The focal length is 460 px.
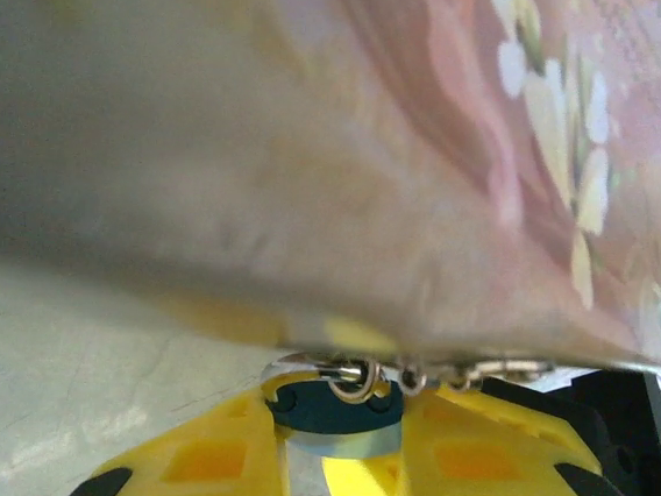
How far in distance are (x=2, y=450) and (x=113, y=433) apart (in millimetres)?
26

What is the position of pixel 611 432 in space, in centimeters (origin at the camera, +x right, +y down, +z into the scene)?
(8.4, 5.5, 13.5)

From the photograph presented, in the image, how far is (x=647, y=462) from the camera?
12.5 cm

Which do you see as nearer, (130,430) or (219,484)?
(219,484)

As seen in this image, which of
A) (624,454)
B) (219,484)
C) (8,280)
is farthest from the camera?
(624,454)

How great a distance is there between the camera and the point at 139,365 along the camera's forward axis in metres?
0.13

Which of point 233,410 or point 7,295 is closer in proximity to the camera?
point 233,410

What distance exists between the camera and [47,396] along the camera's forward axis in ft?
0.38

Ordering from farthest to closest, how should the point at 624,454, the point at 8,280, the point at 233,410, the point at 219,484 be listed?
the point at 624,454
the point at 8,280
the point at 233,410
the point at 219,484

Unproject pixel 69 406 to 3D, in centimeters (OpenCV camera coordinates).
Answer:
(-6.8, 4.2, 12.0)

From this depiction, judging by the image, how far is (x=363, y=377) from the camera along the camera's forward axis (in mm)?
86

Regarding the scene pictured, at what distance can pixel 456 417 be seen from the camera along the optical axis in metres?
0.08

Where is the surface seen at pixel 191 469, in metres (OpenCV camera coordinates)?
(-0.021, 0.033, 0.069)

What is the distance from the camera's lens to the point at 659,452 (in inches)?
4.87

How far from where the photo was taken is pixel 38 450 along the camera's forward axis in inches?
4.58

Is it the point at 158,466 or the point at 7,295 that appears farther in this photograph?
the point at 7,295

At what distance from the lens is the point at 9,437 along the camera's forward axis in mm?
111

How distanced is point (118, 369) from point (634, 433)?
0.490 feet

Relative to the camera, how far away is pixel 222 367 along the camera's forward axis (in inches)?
6.01

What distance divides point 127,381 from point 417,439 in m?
0.09

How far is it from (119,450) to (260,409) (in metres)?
0.08

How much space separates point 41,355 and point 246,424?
0.07 meters

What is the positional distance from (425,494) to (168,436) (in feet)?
0.13
